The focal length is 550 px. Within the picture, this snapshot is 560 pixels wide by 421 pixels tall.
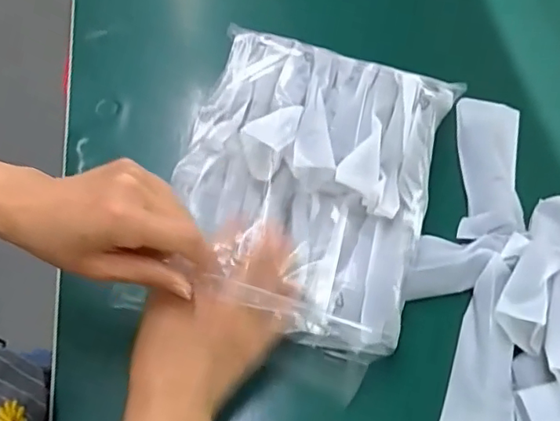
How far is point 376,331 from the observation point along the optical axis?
1.302 feet

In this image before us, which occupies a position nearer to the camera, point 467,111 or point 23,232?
point 23,232

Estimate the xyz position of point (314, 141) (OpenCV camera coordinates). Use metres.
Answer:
(0.027, -0.054, 0.434)

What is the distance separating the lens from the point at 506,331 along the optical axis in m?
0.41

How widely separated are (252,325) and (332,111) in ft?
0.69

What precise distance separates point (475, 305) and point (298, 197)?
16.8cm

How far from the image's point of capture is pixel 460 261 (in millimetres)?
439

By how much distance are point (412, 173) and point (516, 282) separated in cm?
11.4

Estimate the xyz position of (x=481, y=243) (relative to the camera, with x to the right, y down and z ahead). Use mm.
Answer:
(170, 27, 461)

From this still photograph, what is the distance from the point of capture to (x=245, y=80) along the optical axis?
0.48 metres

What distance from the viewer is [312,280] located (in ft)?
1.27

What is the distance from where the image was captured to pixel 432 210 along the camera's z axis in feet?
1.63

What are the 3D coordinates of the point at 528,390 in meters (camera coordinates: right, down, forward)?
(0.178, 0.129, 0.392)

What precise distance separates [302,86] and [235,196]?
11.2 centimetres

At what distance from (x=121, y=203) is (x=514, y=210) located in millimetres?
325

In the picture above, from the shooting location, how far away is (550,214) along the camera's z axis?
464 millimetres

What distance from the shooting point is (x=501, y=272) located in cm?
43.5

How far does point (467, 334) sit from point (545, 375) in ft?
0.20

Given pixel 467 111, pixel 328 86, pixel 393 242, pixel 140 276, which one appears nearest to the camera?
pixel 140 276

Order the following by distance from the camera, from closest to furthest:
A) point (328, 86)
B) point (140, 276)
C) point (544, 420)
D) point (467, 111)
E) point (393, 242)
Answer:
1. point (140, 276)
2. point (544, 420)
3. point (393, 242)
4. point (328, 86)
5. point (467, 111)

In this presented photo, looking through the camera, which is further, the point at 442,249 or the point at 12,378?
the point at 442,249

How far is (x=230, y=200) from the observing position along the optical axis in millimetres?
478

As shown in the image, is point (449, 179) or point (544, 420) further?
point (449, 179)
